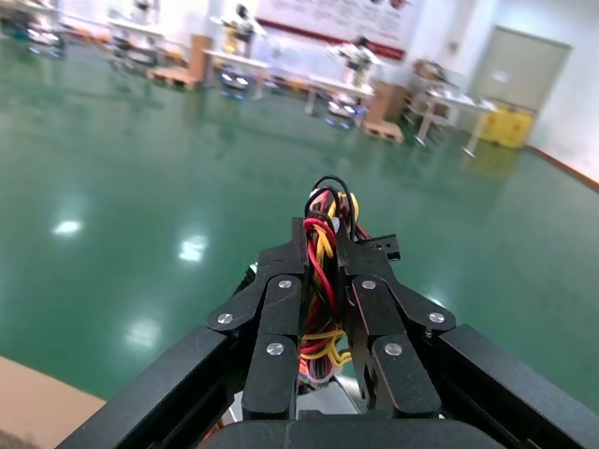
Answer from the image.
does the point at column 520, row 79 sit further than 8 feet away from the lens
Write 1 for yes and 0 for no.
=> 1
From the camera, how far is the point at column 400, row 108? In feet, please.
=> 19.6
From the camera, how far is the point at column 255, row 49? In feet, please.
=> 19.0
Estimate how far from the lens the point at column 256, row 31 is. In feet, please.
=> 18.5
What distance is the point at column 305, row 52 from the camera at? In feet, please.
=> 19.0
